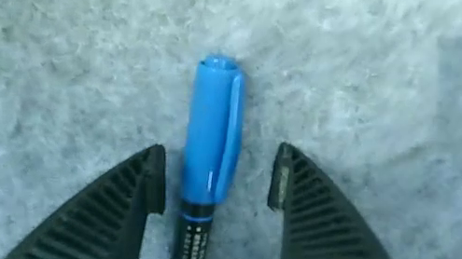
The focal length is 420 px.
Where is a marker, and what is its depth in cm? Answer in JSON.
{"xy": [212, 126], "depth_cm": 11.4}
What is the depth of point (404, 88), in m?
0.112
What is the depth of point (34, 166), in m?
0.132
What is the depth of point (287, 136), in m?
0.119
